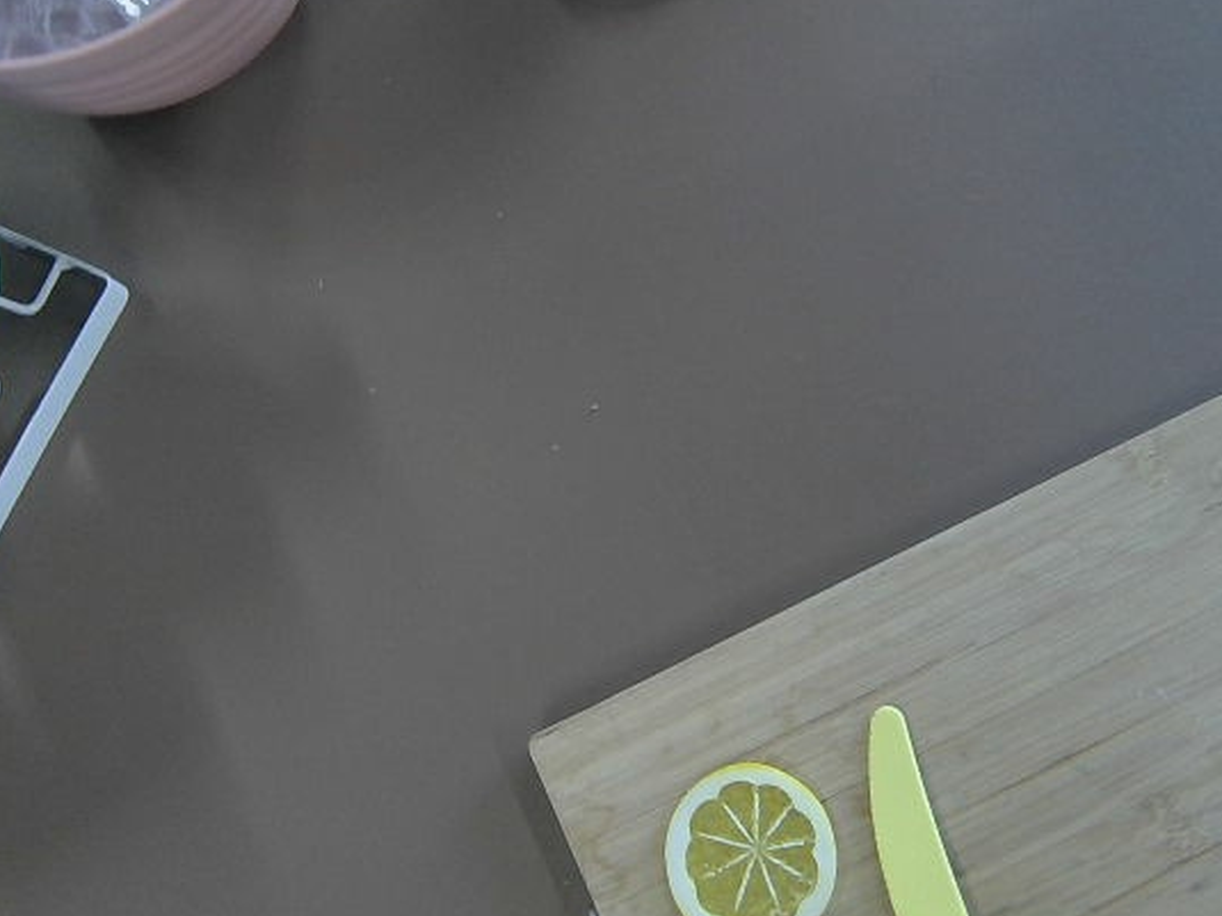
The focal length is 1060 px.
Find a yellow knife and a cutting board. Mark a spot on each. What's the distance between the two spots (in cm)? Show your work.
Yellow knife: pixel (923, 892), depth ≈ 35.6 cm
Cutting board: pixel (1122, 659), depth ≈ 37.4 cm
Gap across the image ≈ 10.5 cm
Depth gap = 37.4 − 35.6 = 1.8 cm
Total distance = √(gap across the image² + depth gap²) = √(10.5² + 1.8²) = 10.7 cm
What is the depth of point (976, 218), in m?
0.431
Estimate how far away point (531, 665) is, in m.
0.403
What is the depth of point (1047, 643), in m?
0.377
